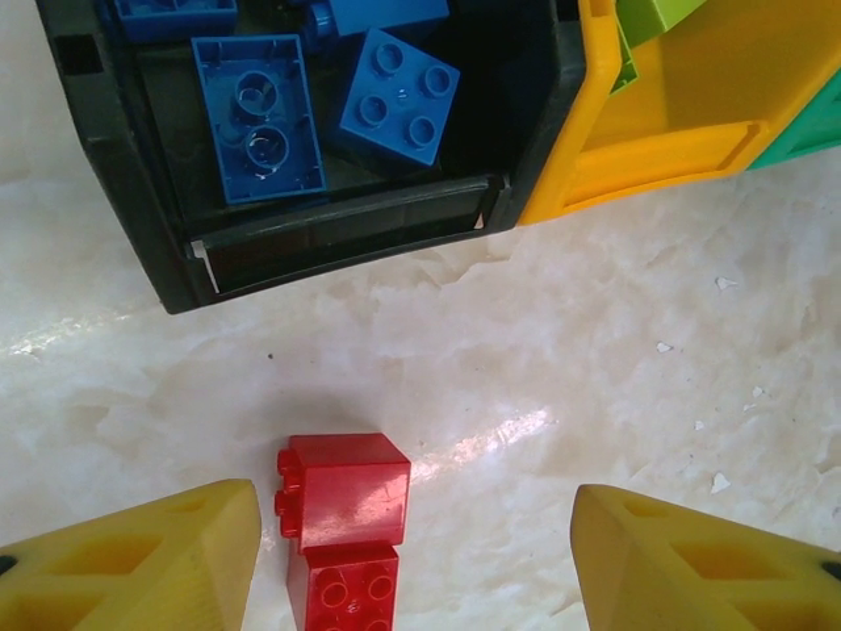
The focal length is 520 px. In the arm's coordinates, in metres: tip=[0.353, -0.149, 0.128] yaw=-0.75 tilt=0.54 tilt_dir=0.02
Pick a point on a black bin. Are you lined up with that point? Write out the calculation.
Black bin: at (343, 230)
Where the gripper would land: (298, 384)
Error right in the image ~ 0.007 m
Error up in the image ~ 0.056 m
Image right, in the arm's axes = (cos(yaw), sin(yaw)) = (cos(-0.75), sin(-0.75)) = (0.732, -0.682)
Image up, in the arm's axes = (-sin(yaw), cos(yaw)) = (0.682, 0.732)
Move = error right * image right + error up * image up = 0.007 * (0.732, -0.682) + 0.056 * (0.682, 0.732) = (0.043, 0.036) m
Goal = tip + move = (0.353, -0.149) + (0.043, 0.036) = (0.396, -0.113) m
Length of the move = sqrt(0.043**2 + 0.036**2) = 0.056 m
Lined up (within 0.02 m)? 0.056 >= 0.02, so no
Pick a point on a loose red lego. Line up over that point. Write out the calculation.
Loose red lego: at (344, 505)
Where the gripper would land: (298, 384)
Error right in the image ~ 0.009 m
Error up in the image ~ -0.036 m
Image right, in the arm's axes = (cos(yaw), sin(yaw)) = (cos(-0.75), sin(-0.75)) = (0.732, -0.682)
Image up, in the arm's axes = (-sin(yaw), cos(yaw)) = (0.682, 0.732)
Move = error right * image right + error up * image up = 0.009 * (0.732, -0.682) + (-0.036) * (0.682, 0.732) = (-0.018, -0.032) m
Goal = tip + move = (0.353, -0.149) + (-0.018, -0.032) = (0.335, -0.181) m
Length of the move = sqrt((-0.018)**2 + (-0.032)**2) = 0.037 m
Already lined up (within 0.02 m)? 0.037 >= 0.02, so no
